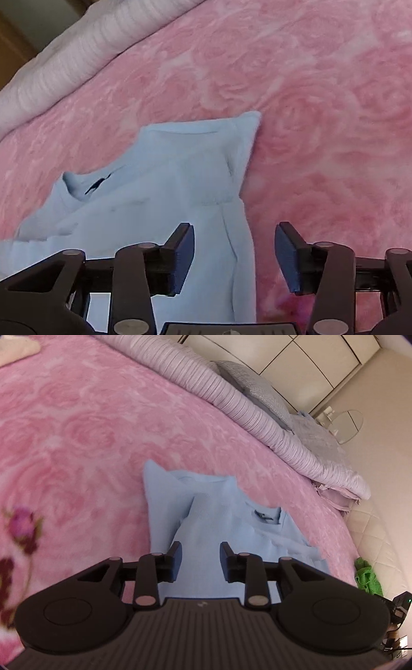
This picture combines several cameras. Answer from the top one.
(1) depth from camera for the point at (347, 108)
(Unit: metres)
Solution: 0.261 metres.
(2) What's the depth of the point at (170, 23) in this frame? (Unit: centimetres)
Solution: 71.9 centimetres.
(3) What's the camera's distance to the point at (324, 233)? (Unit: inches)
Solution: 8.0 inches.
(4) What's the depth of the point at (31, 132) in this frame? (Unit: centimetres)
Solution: 95.0 centimetres.
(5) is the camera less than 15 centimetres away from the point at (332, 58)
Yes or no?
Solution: No.
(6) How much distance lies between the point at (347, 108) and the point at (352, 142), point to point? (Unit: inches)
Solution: 1.6 inches.
